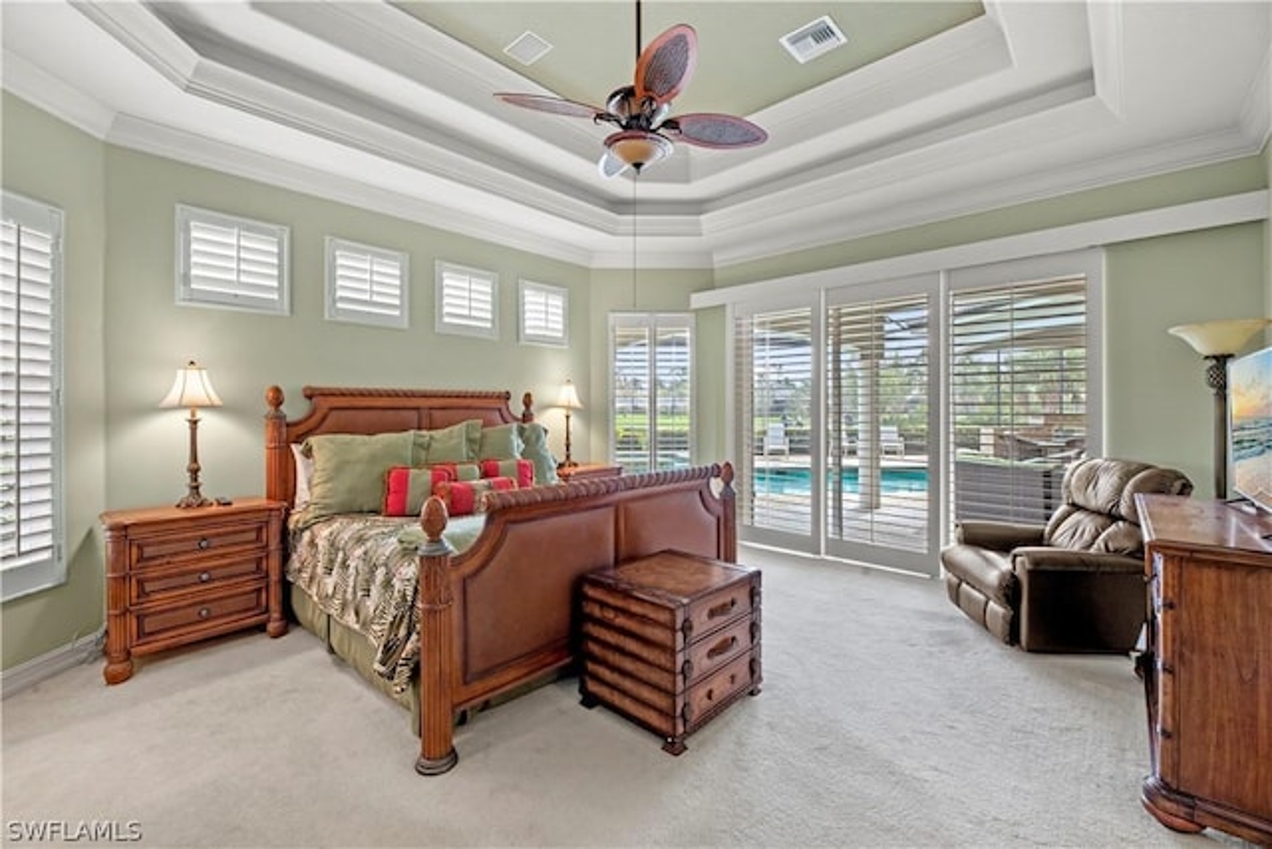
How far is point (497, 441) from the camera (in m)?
4.141
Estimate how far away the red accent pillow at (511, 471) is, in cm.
379.1
